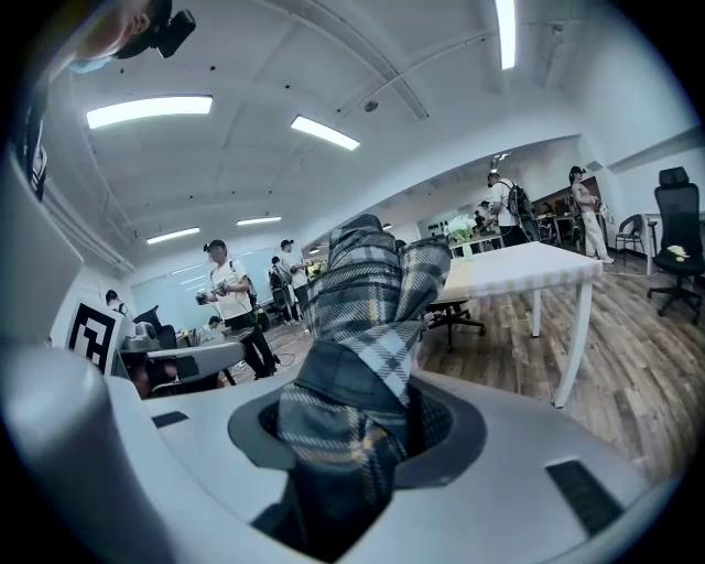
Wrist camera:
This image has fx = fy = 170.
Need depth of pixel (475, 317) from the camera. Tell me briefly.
Pixel (475, 317) sits about 1.70 m away.
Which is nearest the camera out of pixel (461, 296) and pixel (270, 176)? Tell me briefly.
Pixel (461, 296) is closest.
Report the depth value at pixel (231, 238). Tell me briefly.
Maybe 4.20 m.
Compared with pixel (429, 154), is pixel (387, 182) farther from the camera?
yes
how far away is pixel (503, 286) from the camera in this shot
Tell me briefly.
The depth is 0.53 m.
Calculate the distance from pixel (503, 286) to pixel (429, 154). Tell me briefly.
3.61 m or so.
